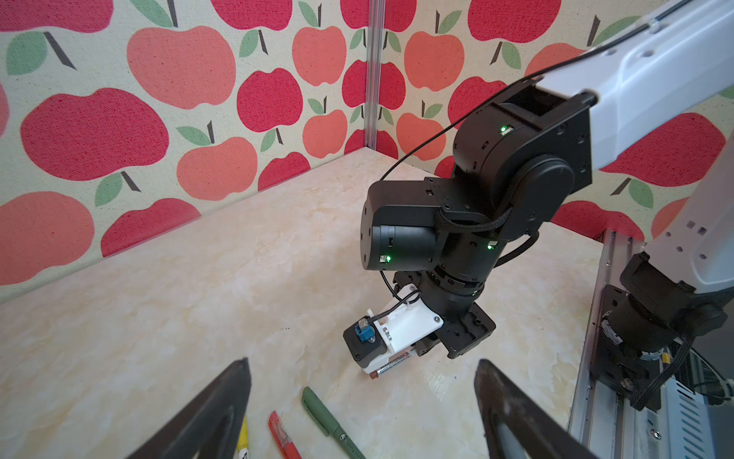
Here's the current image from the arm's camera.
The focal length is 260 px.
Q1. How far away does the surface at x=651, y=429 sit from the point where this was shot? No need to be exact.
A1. about 31 centimeters

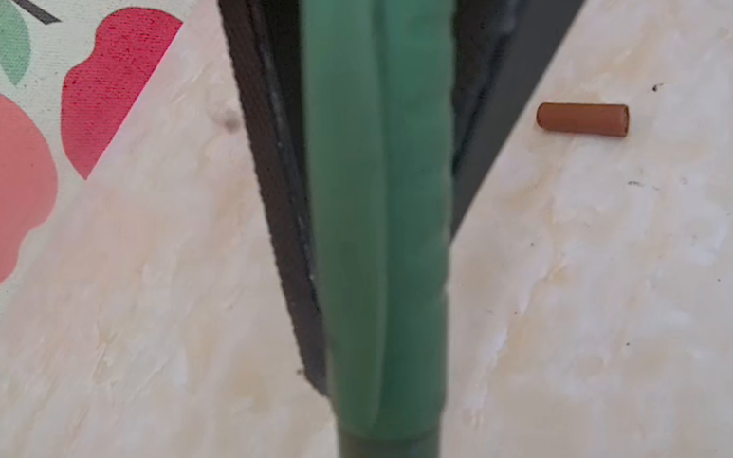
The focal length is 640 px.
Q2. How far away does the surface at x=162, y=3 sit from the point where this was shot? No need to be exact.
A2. about 66 centimeters

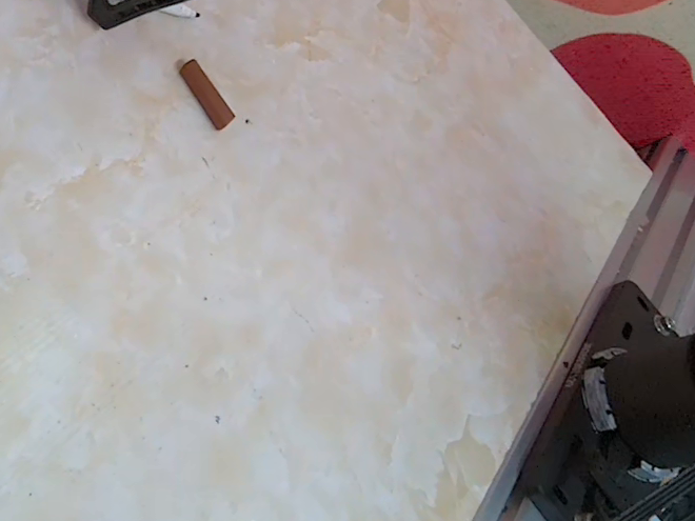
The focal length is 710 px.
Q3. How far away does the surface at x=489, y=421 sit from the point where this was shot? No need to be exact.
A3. about 46 centimeters

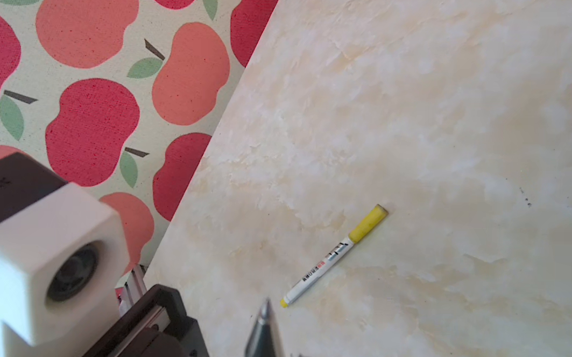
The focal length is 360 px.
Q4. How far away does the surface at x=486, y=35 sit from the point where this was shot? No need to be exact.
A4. about 34 centimeters

